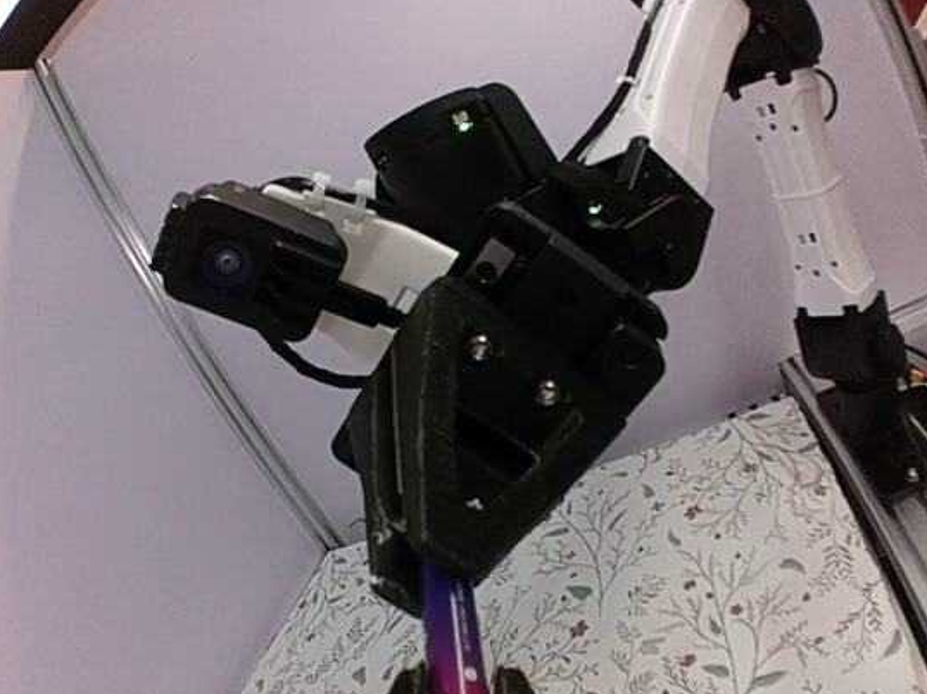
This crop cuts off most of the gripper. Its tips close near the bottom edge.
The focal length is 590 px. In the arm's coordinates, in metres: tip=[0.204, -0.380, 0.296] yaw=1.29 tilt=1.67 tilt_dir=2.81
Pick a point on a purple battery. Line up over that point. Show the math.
Purple battery: pixel (453, 644)
Going straight down, the gripper lands at: (459, 689)
Offset right in the image ≈ 0.004 m
Offset up in the image ≈ 0.001 m
Image right, in the arm's axes = (cos(yaw), sin(yaw)) = (cos(1.29), sin(1.29)) = (0.277, 0.961)
Image up, in the arm's axes = (-sin(yaw), cos(yaw)) = (-0.961, 0.277)
Move = offset right · image right + offset up · image up = 0.004 · (0.277, 0.961) + 0.001 · (-0.961, 0.277) = (0.000, 0.004) m
Goal = tip + move = (0.204, -0.380) + (0.000, 0.004) = (0.204, -0.376) m
Distance to move = √(0.000² + 0.004²) = 0.004 m
Lined up before moving (within 0.02 m)? 0.004 < 0.02, so yes
